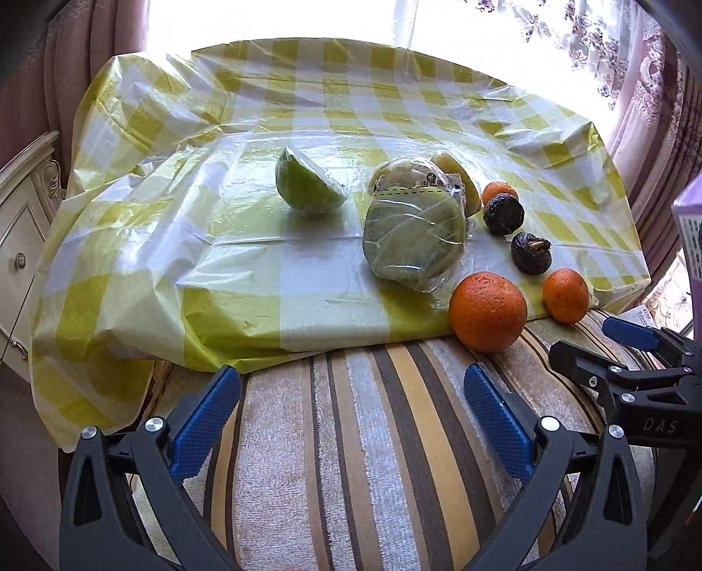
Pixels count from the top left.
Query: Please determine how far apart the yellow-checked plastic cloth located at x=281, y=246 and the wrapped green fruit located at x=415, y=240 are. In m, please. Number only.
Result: 0.087
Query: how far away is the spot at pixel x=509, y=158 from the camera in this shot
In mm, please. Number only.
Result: 404
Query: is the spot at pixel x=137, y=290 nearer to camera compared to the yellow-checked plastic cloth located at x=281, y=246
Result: yep
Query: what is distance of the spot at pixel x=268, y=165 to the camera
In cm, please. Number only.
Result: 24.9
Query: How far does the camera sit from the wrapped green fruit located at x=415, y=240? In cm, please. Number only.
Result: 14.4
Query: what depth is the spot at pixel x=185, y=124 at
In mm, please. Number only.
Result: 300
